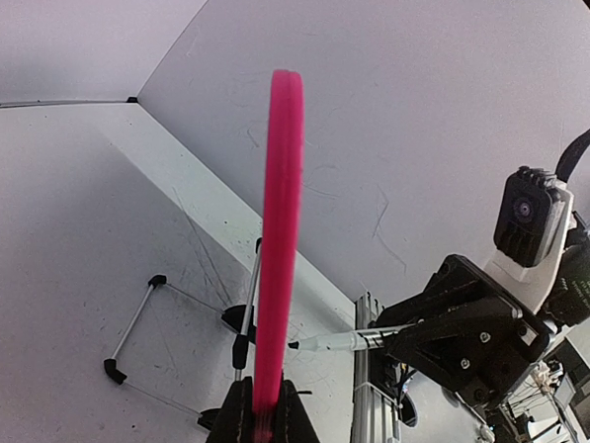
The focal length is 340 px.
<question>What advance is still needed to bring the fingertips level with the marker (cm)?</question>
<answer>The marker: 5.9cm.</answer>
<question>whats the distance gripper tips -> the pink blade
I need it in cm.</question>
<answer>7.5cm, roughly.</answer>
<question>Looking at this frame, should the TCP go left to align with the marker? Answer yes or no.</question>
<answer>No.</answer>
